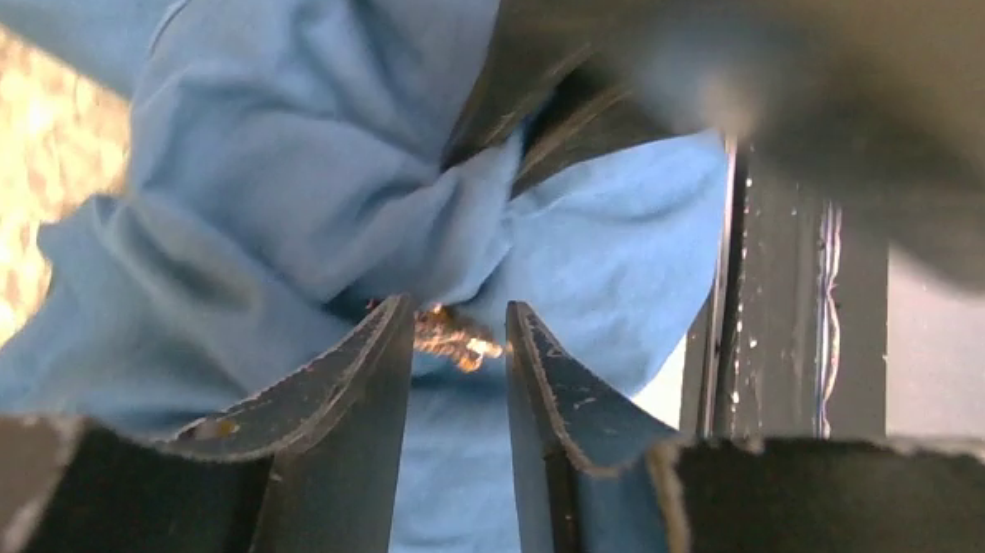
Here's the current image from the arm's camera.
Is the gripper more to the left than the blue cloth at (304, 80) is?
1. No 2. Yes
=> 1. No
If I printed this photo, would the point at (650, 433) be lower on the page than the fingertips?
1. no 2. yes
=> 2. yes
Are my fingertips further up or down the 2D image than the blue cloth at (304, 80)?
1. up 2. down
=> 2. down
